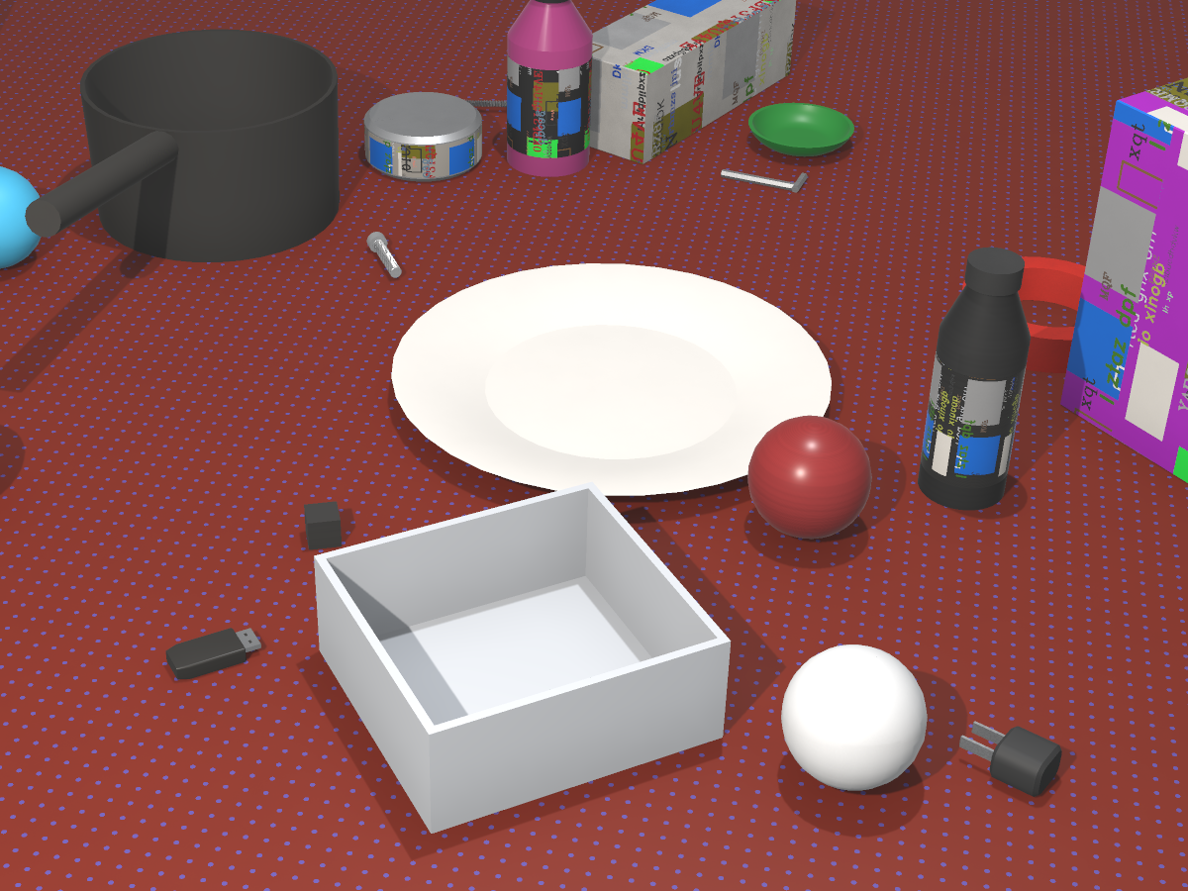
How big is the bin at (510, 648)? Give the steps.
Real size ~ 17.0 cm
Edges: (351, 701), (687, 591)
Size in pixels = sqrt((687 - 351)**2 + (701 - 591)**2) = 354 px
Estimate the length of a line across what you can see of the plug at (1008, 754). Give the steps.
Real size ~ 2.7 cm
Edges: (997, 779), (1021, 727)
Size in pixels = sqrt((1021 - 997)**2 + (779 - 727)**2) = 57 px
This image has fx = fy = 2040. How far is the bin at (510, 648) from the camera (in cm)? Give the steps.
Depth = focal length * real size / size in pixels = 2040 * 17.0 / 354 = 98.0 cm
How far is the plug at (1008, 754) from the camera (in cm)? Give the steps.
Depth = focal length * real size / size in pixels = 2040 * 2.7 / 57 = 96.6 cm
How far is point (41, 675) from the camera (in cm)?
100.0
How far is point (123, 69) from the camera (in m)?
1.411
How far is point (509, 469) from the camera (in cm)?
113.1
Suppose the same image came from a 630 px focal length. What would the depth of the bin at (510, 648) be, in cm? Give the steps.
Depth = focal length * real size / size in pixels = 630 * 17.0 / 354 = 30.3 cm
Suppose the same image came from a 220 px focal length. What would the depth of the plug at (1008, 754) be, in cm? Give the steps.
Depth = focal length * real size / size in pixels = 220 * 2.7 / 57 = 10.4 cm
